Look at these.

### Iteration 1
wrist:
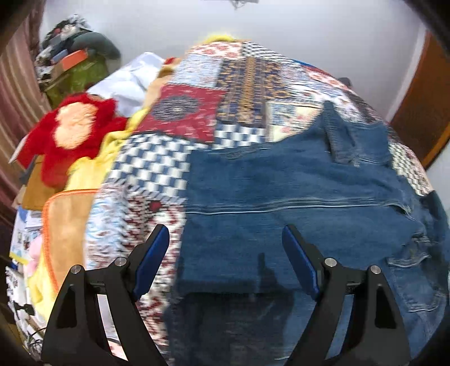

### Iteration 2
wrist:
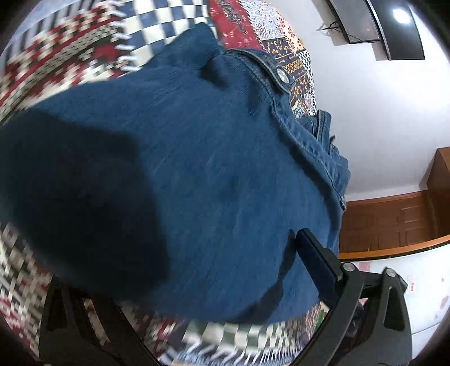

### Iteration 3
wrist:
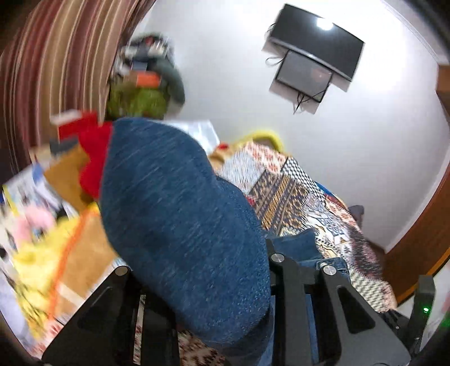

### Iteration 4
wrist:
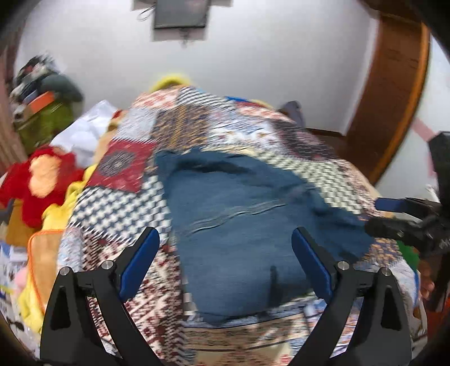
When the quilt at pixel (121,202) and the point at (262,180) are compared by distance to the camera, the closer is the point at (262,180).
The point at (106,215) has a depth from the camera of 28.3 cm.
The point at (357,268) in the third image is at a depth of 36.7 cm.
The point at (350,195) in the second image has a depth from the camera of 194.3 cm.
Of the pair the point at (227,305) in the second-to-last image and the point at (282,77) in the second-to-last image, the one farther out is the point at (282,77) in the second-to-last image.
